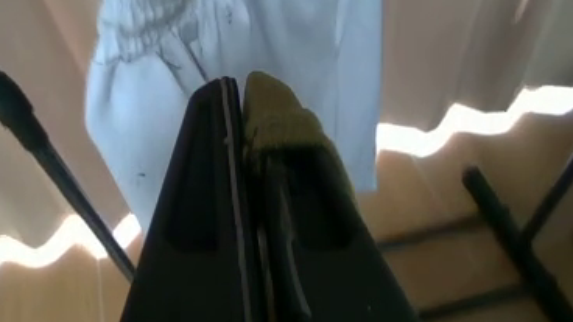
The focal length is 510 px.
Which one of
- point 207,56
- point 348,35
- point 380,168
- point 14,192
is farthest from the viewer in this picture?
point 380,168

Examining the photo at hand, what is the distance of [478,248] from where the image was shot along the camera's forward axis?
119.3cm

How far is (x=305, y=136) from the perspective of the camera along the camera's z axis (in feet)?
0.33

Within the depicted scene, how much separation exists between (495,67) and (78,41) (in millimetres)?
887

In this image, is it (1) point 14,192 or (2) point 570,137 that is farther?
(2) point 570,137

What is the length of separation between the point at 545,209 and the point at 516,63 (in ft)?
1.13

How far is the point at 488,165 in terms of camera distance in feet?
4.29

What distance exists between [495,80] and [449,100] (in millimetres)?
107

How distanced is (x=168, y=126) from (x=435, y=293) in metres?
0.98

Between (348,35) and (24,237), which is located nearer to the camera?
(348,35)

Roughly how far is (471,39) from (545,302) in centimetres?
53.5

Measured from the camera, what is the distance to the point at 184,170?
0.10 meters

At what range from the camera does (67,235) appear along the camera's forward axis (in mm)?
1257

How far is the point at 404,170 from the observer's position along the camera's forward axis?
1.31m

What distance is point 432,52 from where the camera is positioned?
107.5cm

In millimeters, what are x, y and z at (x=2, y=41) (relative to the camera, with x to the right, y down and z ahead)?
(-449, -188, 730)

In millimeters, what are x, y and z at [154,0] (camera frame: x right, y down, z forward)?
(-76, -92, 278)

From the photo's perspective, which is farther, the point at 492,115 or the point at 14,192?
the point at 492,115

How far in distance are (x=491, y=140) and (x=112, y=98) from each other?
4.009 feet

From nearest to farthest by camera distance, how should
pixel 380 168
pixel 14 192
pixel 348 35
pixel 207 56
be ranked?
pixel 207 56
pixel 348 35
pixel 14 192
pixel 380 168

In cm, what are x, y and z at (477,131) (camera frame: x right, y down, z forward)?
(45.9, -7.8, 135.0)

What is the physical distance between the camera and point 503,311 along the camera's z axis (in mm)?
1116

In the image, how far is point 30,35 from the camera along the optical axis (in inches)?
29.24
